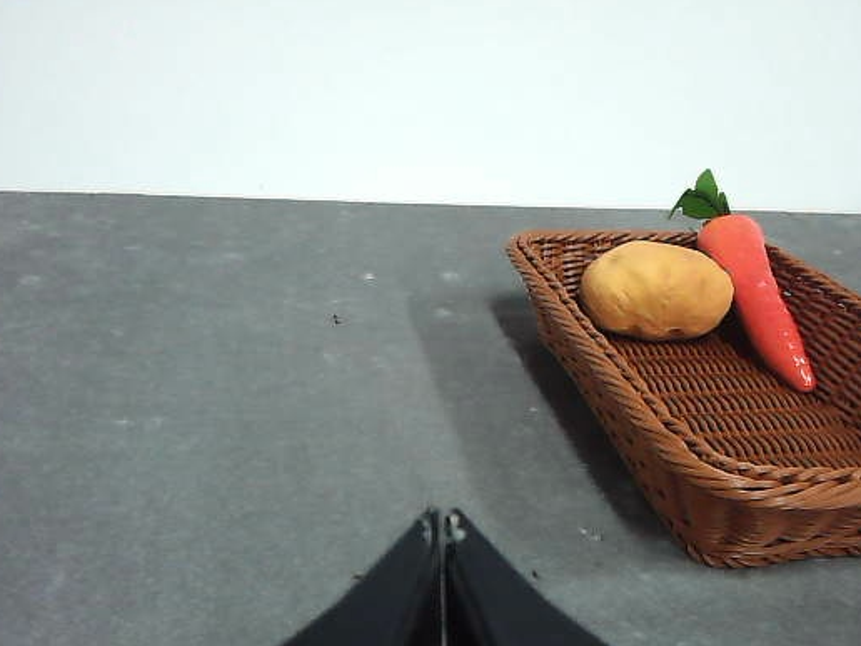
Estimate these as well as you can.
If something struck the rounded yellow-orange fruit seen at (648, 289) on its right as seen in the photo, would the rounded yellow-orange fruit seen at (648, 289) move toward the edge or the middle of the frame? the middle
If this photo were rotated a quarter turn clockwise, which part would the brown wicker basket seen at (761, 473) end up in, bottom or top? bottom
